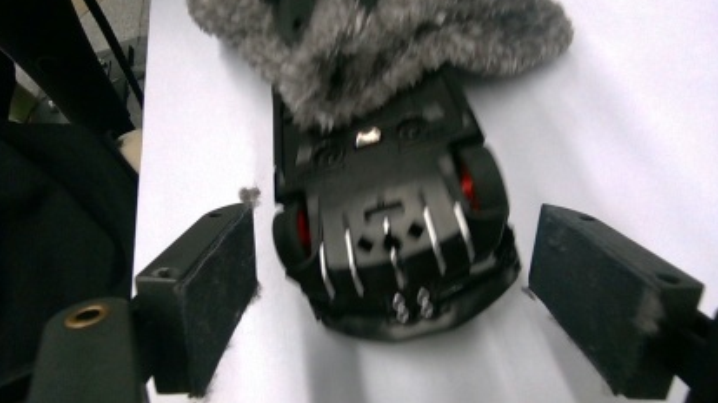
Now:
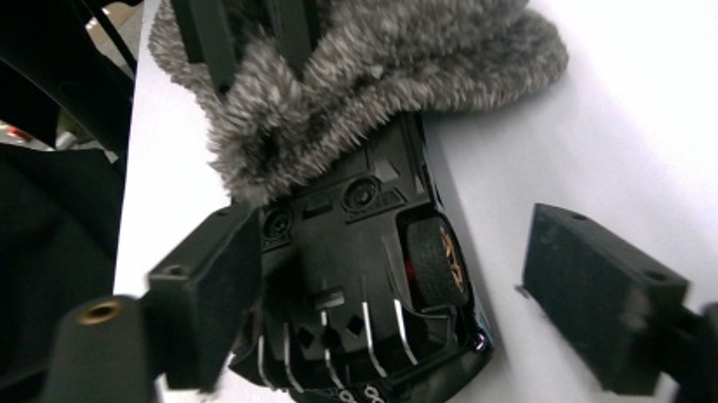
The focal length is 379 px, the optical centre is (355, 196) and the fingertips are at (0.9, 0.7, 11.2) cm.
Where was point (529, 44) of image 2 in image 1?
[542, 19]
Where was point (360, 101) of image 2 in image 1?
[420, 45]
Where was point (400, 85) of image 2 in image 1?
[454, 37]
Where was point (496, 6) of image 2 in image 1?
out of view
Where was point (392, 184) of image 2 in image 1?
[438, 123]
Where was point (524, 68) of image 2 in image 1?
[539, 39]
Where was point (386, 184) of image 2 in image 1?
[432, 122]
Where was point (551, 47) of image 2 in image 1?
[561, 22]
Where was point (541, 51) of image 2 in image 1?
[553, 24]
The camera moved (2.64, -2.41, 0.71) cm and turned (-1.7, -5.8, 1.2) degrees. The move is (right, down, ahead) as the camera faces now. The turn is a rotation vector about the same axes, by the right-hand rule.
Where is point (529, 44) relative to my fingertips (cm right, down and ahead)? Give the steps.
In image 1: (542, 19)
Lens distortion: small
Without the rotation = (542, 19) rotated by (1.7, 5.8, -1.2) degrees = (592, -10)
Parallax in x = 592 - 529 = 63 px
Pixels from centre = 592 - 355 = 237 px
Depth = (focal length × move right - pixels from centre × move ahead) / parallax = (379 × 2.64 - 237 × 0.71) / 63 = (1000.56 - 168.27) / 63 = 832.29 / 63 = 13.2 cm
Right of the camera = (x - centre x) × depth / focal length = (529 - 355) × 13.2 / 379 = 6.1 cm
Down from the camera = (y - centre y) × depth / focal length = (44 - 196) × 13.2 / 379 = -5.3 cm
Offset = (right, down, depth) - fingertips = (6.1, -5.3, 13.2) - (0.9, 0.7, 11.2) = (5.2, -6.0, 2.0) cm
Between the fingers? no
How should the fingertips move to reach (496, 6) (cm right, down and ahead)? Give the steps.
In image 1: out of view, so can't triangulate
Depth by eye ≈ 10.7 cm
Right of the camera = (x - centre x) × depth / focal length = (496 - 355) × 10.7 / 379 = 4.0 cm
Down from the camera = (y - centre y) × depth / focal length = (6 - 196) × 10.7 / 379 = -5.4 cm
Offset = (right, down, depth) - fingertips = (4.0, -5.4, 10.7) - (0.9, 0.7, 11.2) = (3.1, -6.1, -0.5) cm
Between the fingers? no
